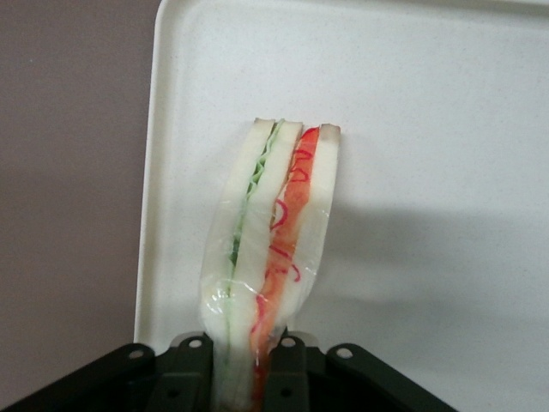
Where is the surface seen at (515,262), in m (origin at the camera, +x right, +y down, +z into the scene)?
(0.140, 0.030, 0.194)

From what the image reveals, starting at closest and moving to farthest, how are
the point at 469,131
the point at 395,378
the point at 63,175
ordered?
the point at 395,378, the point at 469,131, the point at 63,175

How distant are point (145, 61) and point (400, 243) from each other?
0.186m

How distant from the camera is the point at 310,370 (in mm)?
108

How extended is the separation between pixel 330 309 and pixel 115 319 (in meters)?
0.146

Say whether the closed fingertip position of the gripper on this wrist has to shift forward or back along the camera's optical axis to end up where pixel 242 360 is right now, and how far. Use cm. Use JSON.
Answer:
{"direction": "back", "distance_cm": 5.1}

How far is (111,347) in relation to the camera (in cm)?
23.0

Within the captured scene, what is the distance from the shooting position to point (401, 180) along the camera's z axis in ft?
0.631

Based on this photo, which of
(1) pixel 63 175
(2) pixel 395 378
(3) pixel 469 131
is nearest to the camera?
(2) pixel 395 378

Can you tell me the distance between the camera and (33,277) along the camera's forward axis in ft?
0.743

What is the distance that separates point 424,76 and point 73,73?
20.6 cm

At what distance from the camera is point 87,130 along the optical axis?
0.206 metres

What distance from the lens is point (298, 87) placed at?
18.9 centimetres

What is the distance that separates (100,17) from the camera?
194 millimetres

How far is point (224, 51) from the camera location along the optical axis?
18.9 cm

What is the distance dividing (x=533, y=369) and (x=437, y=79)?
0.605 feet

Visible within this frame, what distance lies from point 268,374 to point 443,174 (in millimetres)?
152

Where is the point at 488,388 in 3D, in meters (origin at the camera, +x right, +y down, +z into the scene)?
(0.133, 0.112, 0.208)

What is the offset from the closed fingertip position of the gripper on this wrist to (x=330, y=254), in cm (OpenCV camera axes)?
(4.5, -2.6, 4.0)

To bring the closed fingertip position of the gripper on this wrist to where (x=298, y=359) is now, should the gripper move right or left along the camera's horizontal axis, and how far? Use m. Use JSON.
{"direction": "right", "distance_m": 0.019}

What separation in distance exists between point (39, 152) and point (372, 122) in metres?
0.207

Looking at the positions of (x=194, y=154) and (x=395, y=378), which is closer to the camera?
(x=395, y=378)

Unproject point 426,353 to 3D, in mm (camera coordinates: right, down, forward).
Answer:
(94, 90, 208)

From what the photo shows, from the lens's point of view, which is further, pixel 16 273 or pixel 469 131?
pixel 16 273

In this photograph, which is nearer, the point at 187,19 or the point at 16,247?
the point at 187,19

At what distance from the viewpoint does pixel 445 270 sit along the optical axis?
7.82 inches

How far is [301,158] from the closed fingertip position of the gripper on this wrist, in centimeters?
8.2
